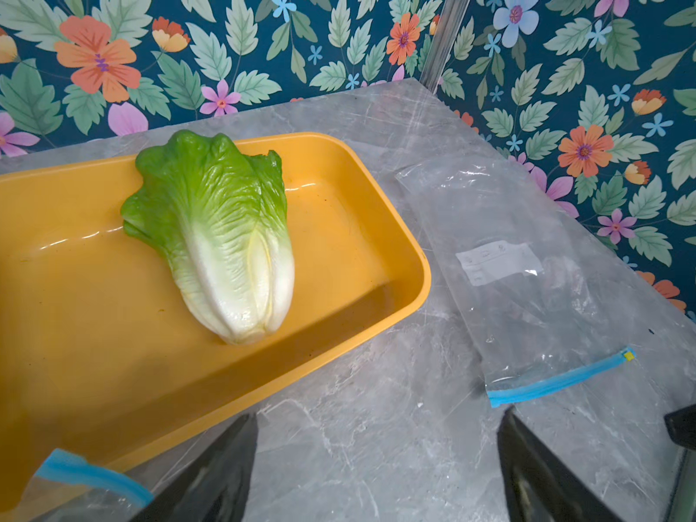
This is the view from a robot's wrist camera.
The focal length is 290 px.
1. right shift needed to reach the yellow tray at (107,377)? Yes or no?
no
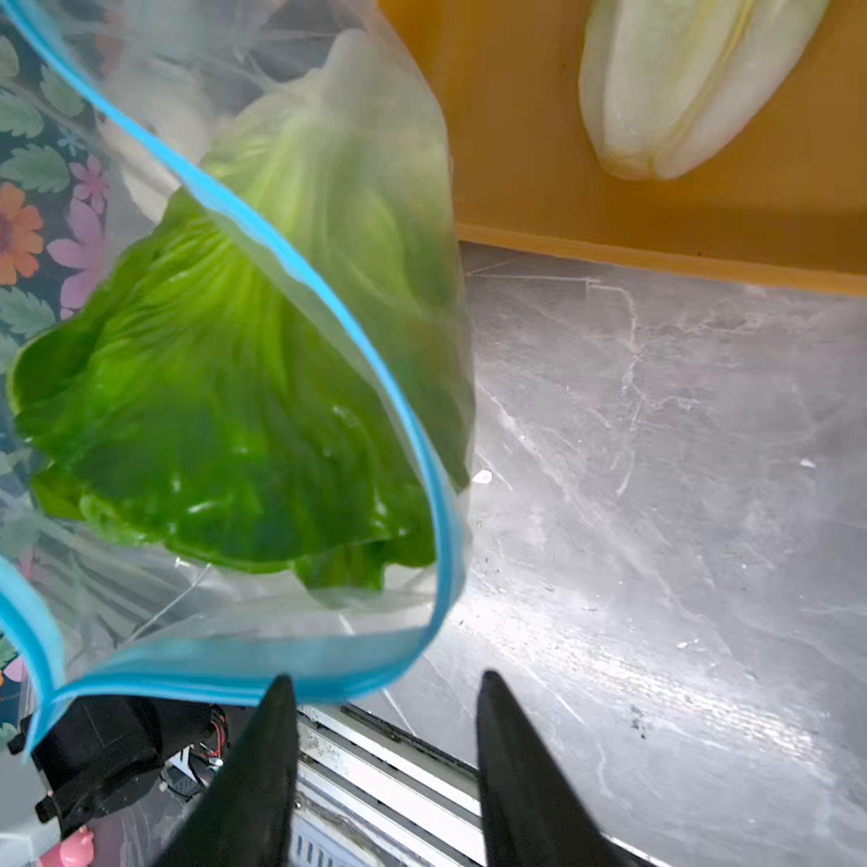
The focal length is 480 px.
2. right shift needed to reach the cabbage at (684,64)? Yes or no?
yes
